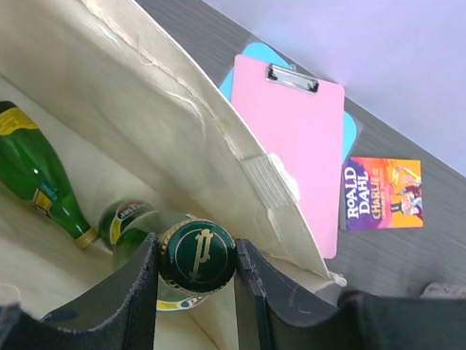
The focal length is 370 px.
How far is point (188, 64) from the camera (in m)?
0.233
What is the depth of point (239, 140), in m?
0.261
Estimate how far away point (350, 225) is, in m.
0.641
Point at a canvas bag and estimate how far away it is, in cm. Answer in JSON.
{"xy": [53, 40], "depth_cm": 29.9}
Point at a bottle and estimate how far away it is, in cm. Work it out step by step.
Location: (9, 141)
Edge pixels: (14, 193), (59, 159)
Apparent size = √((59 - 14)² + (193 - 159)²) = 56 px
Real size ≈ 6.1 cm
Distance = focal length × real size / apparent size = 370 × 6.1 / 56 = 40.3 cm
